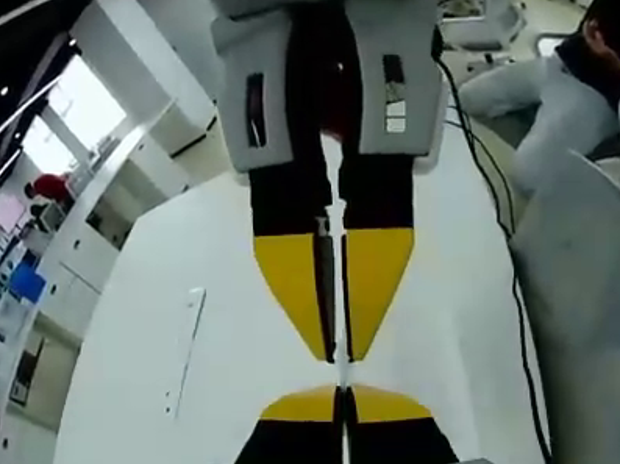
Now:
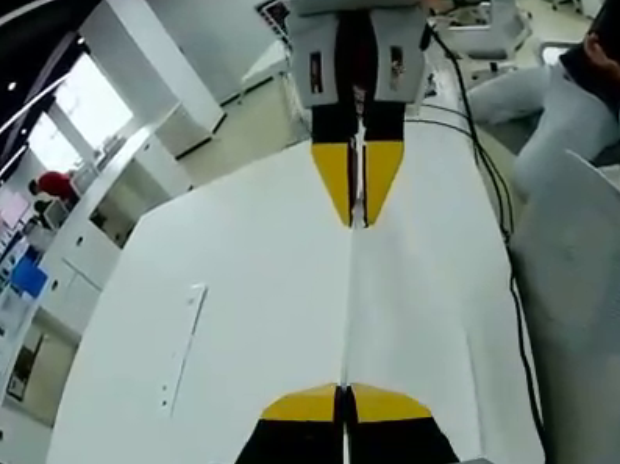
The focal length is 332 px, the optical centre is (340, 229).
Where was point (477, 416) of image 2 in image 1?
[480, 417]
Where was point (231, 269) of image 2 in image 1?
[230, 271]
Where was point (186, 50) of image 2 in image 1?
[178, 48]
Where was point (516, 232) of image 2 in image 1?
[517, 230]
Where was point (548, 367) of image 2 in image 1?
[551, 367]
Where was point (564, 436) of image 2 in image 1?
[565, 431]
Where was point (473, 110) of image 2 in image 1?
[466, 101]
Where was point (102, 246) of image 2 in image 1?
[99, 248]
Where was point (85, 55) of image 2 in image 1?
[76, 56]
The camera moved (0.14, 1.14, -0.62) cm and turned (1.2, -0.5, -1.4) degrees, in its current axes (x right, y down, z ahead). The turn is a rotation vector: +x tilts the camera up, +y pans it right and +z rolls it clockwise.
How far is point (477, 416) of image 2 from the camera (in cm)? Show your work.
Same point in image 1: (480, 417)
Lens distortion: too large to triangulate
Depth by eye: about 29.8 cm
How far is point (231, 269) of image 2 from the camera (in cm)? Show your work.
Same point in image 1: (230, 271)
Lens distortion: small
Without the rotation = (230, 271) rotated by (-1.2, 0.5, 1.4) degrees = (232, 275)
Shift in y = 275 - 269 = 6 px, too small to triangulate
Depth by eye: about 66.3 cm
